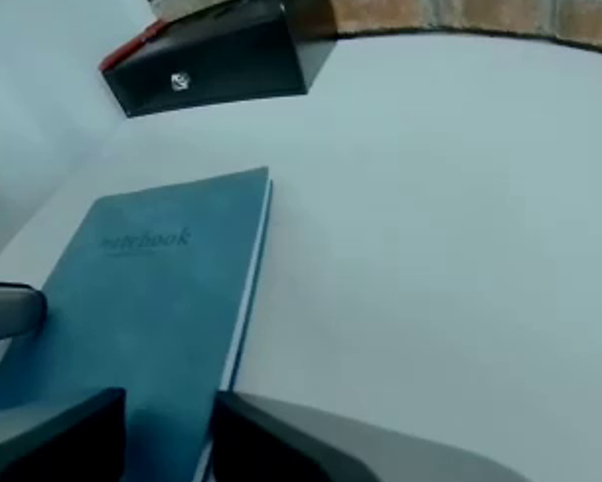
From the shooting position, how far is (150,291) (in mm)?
131

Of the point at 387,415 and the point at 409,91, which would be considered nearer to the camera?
the point at 387,415

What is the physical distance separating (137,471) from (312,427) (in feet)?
0.260

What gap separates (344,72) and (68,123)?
32.6cm

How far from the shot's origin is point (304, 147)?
206 millimetres

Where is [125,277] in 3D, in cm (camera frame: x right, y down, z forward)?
(-8.8, 1.9, 13.4)

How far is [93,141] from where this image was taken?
0.320 m

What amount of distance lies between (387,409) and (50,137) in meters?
0.541

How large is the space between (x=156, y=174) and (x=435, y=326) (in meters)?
0.216

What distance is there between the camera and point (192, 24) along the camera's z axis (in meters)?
0.287

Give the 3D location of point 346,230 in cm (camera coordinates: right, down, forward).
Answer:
(2.2, -0.5, 15.5)

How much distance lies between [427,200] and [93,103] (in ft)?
1.284

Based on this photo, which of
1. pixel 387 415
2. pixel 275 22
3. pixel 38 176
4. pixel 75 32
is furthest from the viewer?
pixel 38 176

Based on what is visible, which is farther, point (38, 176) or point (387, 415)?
point (38, 176)

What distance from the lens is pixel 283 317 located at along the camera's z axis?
0.130 meters

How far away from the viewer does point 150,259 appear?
0.140 meters

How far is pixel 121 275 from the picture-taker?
135 millimetres

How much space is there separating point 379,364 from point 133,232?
5.64 inches

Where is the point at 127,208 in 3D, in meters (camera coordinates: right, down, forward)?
(-0.111, -0.023, 0.171)

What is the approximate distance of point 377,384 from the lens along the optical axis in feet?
0.356

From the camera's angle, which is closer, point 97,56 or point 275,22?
point 275,22

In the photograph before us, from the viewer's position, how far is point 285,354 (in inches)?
4.70

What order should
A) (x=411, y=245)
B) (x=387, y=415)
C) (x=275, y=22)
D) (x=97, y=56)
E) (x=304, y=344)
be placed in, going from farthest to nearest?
(x=97, y=56)
(x=275, y=22)
(x=411, y=245)
(x=304, y=344)
(x=387, y=415)
